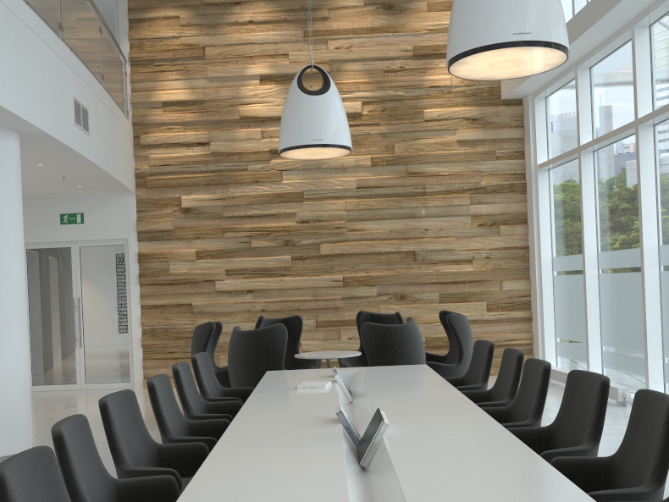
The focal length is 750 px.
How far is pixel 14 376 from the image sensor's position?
680cm

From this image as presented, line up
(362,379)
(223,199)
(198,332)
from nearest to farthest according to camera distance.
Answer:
(362,379) → (198,332) → (223,199)

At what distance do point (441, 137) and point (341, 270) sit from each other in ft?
8.52

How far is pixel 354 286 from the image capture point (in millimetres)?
11772

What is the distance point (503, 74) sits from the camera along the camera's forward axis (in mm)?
5859

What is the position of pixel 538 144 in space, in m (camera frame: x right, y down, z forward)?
(3.08, -1.61, 11.48)

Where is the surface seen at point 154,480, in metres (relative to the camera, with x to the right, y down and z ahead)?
(-0.87, 1.12, 3.59)

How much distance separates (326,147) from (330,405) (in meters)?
4.34

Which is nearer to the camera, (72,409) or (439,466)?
(439,466)

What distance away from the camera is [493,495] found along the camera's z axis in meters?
2.69

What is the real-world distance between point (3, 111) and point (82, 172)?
334 centimetres

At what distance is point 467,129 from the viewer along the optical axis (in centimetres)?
1181

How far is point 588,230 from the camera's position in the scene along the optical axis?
32.4 ft

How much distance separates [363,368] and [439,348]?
5034mm

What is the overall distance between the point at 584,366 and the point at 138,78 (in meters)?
8.03

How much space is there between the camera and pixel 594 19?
8.52 m

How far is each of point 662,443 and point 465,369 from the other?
5.53 meters

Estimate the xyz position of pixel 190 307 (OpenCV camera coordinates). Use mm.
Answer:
(-2274, 900, 11836)

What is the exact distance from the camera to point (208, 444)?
14.9 feet

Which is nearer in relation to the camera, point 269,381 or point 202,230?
point 269,381

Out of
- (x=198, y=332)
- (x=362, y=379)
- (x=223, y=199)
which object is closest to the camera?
(x=362, y=379)

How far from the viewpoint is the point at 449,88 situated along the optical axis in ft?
38.9

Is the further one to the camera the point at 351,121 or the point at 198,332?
the point at 351,121
